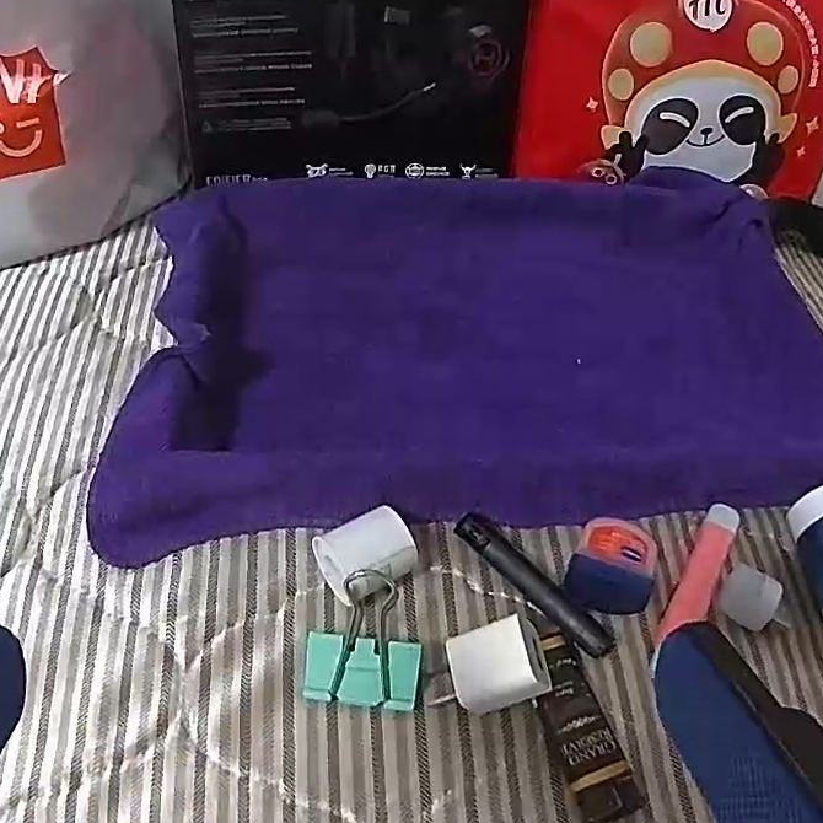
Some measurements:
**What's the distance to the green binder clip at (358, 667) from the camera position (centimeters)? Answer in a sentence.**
In this image, the depth of the green binder clip at (358, 667) is roughly 26.0 centimeters.

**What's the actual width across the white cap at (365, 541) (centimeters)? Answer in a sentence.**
For the white cap at (365, 541), the width is 3.7 centimeters.

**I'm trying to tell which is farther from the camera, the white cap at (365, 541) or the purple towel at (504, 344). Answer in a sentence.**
From the camera's viewpoint, the farther of the white cap at (365, 541) and the purple towel at (504, 344) is the purple towel.

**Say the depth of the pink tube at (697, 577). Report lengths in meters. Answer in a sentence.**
From where the picture was taken, the pink tube at (697, 577) is about 0.278 meters away.

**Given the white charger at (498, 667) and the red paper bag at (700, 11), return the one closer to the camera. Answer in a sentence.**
Looking at the white charger at (498, 667) and the red paper bag at (700, 11), what sits nearer the lens is the white charger.

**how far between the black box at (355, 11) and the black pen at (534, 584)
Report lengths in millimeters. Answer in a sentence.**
Measured point to point, the black box at (355, 11) and the black pen at (534, 584) are 319 millimeters apart.

